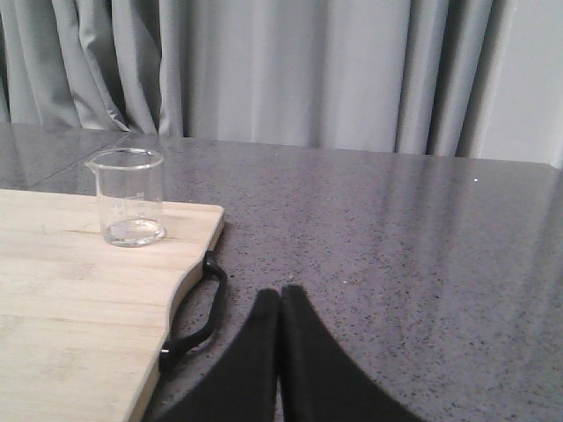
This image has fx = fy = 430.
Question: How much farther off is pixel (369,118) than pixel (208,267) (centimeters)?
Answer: approximately 38.0 centimetres

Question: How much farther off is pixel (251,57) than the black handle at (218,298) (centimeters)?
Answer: approximately 39.9 centimetres

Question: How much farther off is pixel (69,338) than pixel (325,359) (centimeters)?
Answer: approximately 14.1 centimetres

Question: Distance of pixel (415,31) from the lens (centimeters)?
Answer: approximately 63.5 centimetres

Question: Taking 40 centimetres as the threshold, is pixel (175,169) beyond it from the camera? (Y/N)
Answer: Y

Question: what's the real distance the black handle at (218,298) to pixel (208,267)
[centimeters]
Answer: approximately 3.7 centimetres

